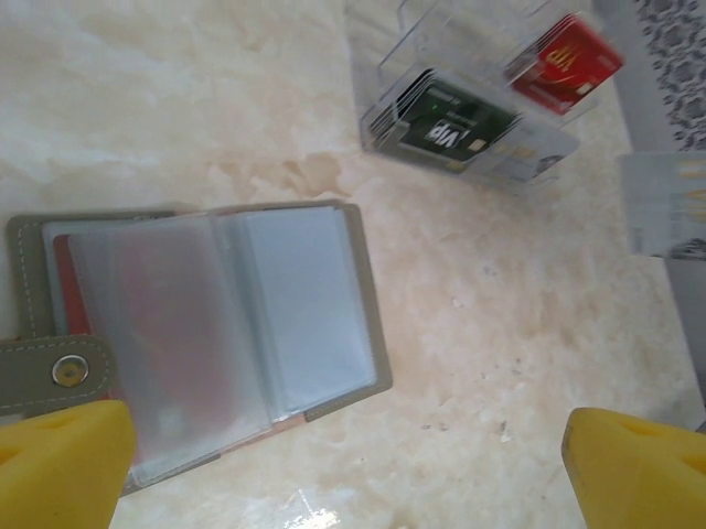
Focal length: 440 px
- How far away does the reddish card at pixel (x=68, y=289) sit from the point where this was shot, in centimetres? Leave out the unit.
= 15.2
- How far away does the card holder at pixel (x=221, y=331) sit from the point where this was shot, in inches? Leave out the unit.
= 7.1
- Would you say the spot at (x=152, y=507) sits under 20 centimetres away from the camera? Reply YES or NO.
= YES
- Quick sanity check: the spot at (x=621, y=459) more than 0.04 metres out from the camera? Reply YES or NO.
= YES
